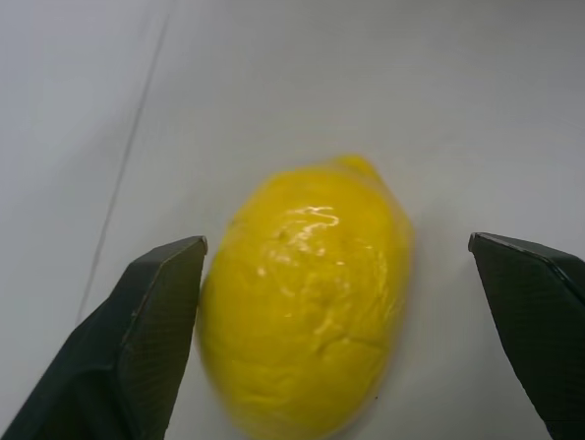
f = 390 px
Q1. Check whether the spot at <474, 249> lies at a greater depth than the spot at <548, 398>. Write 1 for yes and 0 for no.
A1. 1

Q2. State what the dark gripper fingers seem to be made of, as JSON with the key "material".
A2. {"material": "plastic or rubber"}

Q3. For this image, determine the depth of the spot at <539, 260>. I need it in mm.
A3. 73 millimetres

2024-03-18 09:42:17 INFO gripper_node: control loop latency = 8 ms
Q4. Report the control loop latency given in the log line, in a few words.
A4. 8 ms

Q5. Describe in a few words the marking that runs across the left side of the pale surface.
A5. A thin, straight grey line

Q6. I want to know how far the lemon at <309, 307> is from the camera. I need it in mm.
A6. 75 millimetres

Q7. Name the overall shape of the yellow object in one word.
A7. Oval

